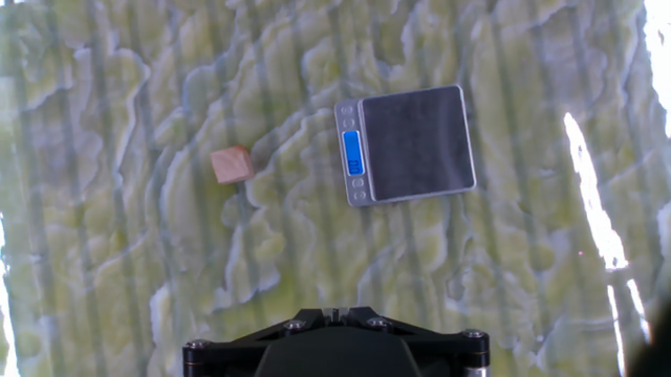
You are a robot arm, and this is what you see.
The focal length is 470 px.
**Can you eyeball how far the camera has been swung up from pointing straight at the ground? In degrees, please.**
2

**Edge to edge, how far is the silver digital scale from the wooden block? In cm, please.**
8.6

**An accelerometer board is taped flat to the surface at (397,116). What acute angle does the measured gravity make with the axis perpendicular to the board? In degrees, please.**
2

